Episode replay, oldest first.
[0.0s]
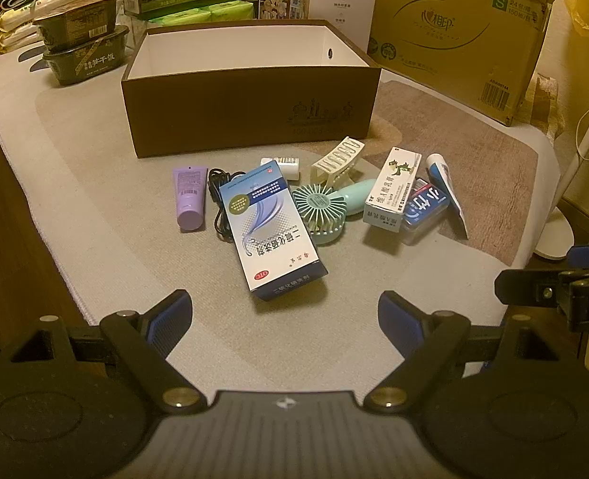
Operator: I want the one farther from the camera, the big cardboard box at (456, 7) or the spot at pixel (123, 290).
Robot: The big cardboard box at (456, 7)
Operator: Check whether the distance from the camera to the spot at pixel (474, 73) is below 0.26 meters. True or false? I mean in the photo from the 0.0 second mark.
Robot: False
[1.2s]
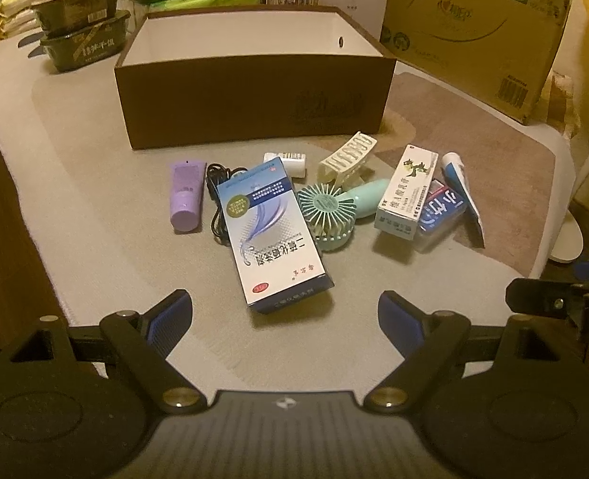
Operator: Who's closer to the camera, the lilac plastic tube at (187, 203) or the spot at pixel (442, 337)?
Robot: The spot at pixel (442, 337)
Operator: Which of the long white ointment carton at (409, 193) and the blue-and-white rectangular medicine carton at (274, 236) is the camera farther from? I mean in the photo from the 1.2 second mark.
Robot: The long white ointment carton
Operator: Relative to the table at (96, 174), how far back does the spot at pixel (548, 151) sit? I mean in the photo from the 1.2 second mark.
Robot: 0.126 meters
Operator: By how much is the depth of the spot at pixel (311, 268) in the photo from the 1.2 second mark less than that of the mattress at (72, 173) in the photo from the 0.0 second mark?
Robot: 0.163 meters
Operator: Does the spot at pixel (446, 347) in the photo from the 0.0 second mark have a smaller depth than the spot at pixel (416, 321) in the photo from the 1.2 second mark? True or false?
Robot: True
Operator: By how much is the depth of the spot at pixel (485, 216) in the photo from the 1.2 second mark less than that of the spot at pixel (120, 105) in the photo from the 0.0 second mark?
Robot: 0.153 meters
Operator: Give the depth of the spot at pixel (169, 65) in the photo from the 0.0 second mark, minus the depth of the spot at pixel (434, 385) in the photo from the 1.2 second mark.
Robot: 0.509 meters
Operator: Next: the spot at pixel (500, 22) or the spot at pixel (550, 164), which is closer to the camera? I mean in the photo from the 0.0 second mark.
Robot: The spot at pixel (500, 22)
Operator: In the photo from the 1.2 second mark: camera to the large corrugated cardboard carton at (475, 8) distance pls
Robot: 0.487 meters
